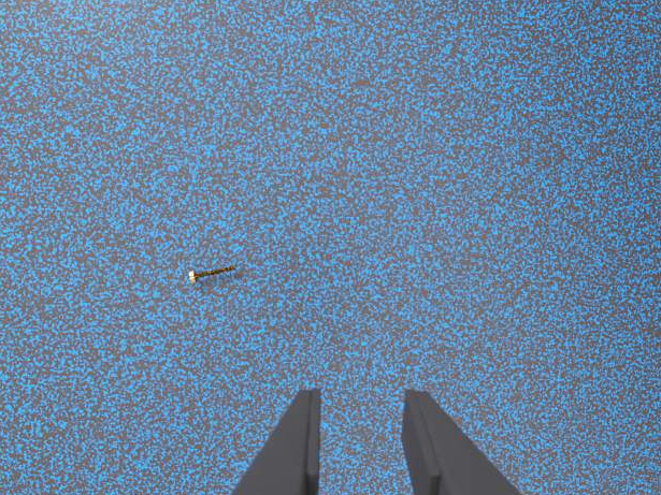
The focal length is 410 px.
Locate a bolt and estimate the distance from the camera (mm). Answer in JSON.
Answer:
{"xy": [209, 273], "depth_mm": 248}

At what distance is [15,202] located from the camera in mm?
241

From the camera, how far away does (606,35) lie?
267 millimetres

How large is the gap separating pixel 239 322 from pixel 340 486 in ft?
0.415

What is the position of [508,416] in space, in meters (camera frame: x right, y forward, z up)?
(0.120, 0.273, -0.113)

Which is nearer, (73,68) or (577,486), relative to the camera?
(73,68)

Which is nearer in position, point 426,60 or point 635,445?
point 426,60

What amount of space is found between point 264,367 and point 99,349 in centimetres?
10.0

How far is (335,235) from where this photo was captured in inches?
10.15

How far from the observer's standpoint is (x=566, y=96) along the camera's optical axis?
26.7 centimetres

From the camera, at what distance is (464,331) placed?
0.267m

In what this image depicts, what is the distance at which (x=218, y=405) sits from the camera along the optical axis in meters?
0.256

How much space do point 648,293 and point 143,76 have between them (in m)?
0.355

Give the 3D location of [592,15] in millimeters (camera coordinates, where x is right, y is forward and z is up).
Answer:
(170, 266, 151)

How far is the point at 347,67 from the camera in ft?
0.833

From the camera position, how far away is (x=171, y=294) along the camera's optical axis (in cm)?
25.1

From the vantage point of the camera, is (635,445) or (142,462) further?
(635,445)

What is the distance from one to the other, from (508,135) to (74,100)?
267mm
